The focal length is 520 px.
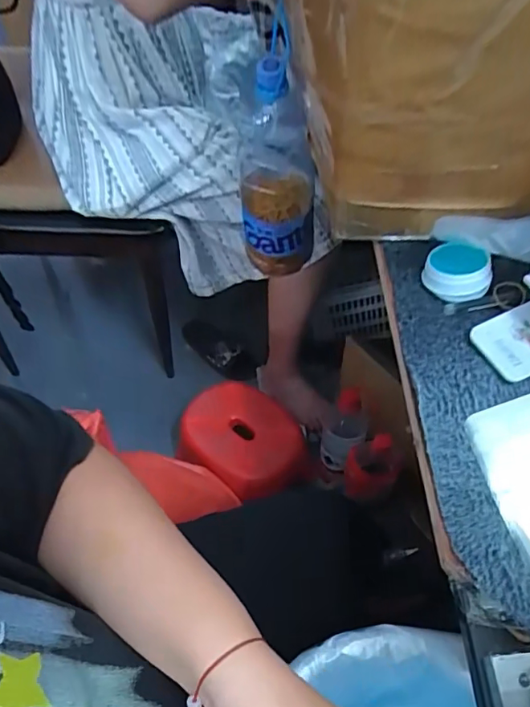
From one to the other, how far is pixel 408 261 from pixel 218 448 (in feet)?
2.086

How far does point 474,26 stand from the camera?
0.432 m

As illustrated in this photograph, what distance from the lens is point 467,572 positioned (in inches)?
13.34

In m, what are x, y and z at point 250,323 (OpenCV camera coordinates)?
(-0.027, -0.046, 1.322)

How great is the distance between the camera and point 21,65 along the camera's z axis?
135.0 cm

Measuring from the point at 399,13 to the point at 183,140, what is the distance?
0.579m

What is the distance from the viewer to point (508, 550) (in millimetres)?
347

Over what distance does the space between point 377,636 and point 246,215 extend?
549 mm

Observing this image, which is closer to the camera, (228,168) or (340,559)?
(340,559)

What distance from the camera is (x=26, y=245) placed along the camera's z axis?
3.600 feet

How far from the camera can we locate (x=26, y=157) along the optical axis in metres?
1.096

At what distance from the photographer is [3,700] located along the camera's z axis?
0.226 m

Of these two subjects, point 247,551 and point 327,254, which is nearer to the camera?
point 247,551

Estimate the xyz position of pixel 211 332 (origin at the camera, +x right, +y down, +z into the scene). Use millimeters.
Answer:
(-132, -25, 1428)

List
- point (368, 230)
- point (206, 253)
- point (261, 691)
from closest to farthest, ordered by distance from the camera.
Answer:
point (261, 691)
point (368, 230)
point (206, 253)

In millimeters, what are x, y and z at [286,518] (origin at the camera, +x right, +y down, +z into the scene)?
(27, 202, 591)

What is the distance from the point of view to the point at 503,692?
0.939ft

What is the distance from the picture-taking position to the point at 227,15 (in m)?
1.215

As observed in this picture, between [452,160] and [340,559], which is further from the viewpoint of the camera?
[340,559]

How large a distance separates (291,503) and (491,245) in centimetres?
32.7

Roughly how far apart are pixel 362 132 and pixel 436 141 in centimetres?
6.1

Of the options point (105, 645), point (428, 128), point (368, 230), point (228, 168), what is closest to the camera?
point (105, 645)

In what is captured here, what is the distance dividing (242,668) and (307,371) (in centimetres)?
110.9
